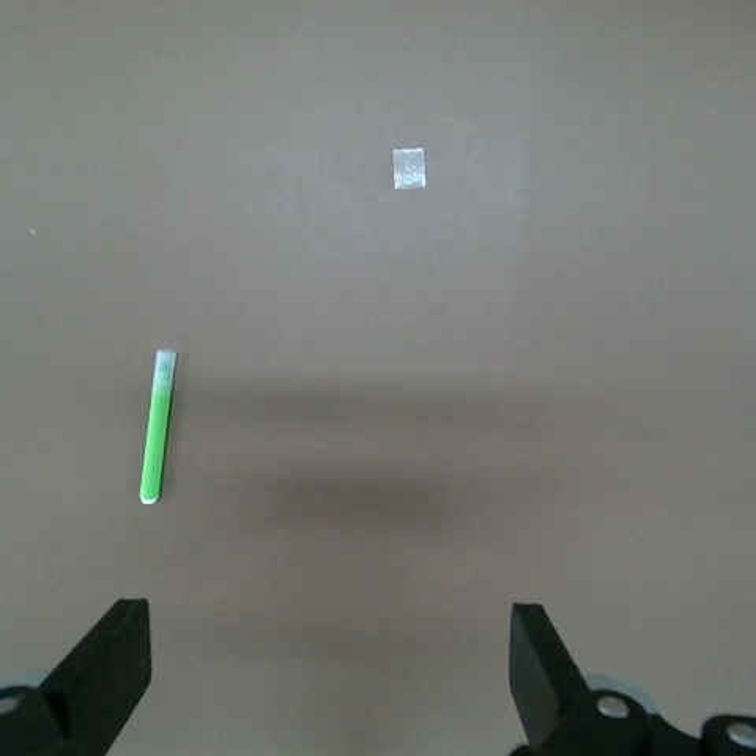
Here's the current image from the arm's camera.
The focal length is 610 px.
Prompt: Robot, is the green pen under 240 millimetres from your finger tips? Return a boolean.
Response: False

